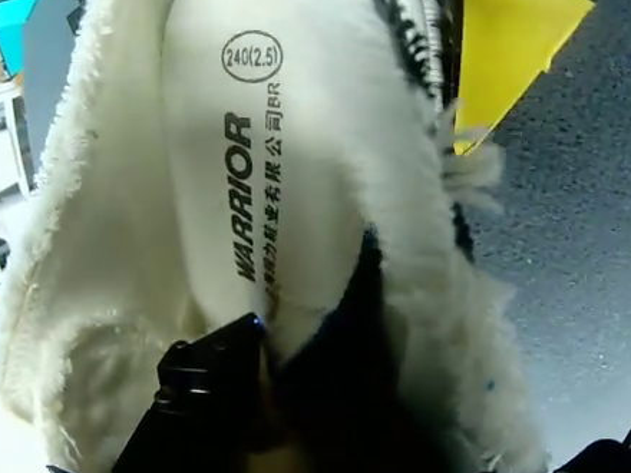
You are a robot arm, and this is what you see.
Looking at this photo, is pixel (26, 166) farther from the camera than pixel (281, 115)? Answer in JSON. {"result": true}
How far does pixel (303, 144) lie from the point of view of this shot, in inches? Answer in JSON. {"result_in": 2.5}
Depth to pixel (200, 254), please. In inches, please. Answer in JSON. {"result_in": 3.5}
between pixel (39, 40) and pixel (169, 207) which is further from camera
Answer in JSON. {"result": "pixel (39, 40)"}
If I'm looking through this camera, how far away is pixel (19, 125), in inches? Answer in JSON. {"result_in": 8.5}
